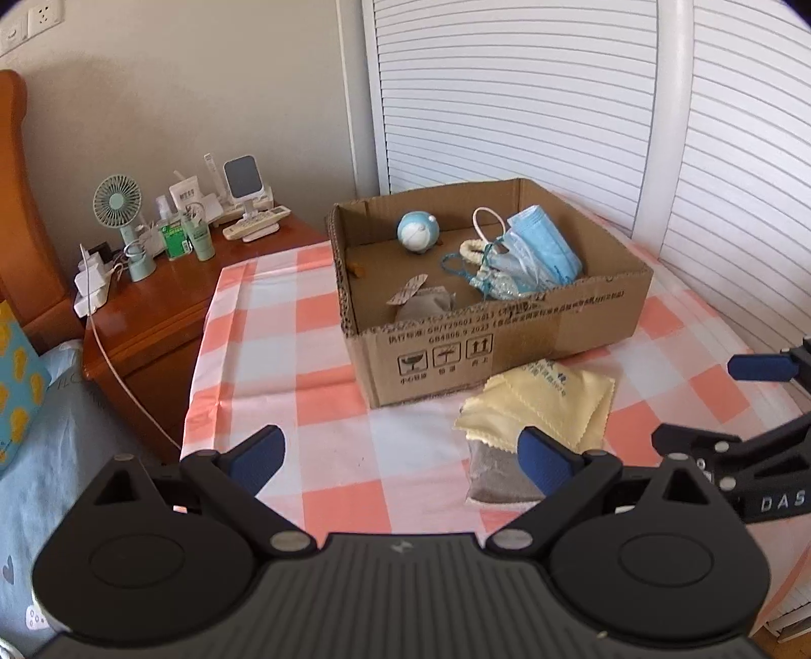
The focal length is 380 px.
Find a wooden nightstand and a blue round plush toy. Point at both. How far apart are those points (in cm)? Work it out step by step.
Wooden nightstand: at (167, 298), depth ≈ 52.7 cm
Blue round plush toy: at (416, 233), depth ≈ 39.3 cm
Difference across the image ≈ 39.8 cm
Depth difference = 52.7 - 39.3 = 13.4 cm
Total distance = √(difference across the image² + depth difference²) = √(39.8² + 13.4²) = 42.0 cm
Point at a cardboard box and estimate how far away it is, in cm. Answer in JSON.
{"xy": [507, 344], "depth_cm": 26.4}
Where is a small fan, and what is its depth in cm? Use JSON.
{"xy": [118, 213], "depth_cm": 52.1}
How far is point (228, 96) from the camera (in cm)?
67.2
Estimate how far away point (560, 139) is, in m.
0.520
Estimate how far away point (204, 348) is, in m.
0.353
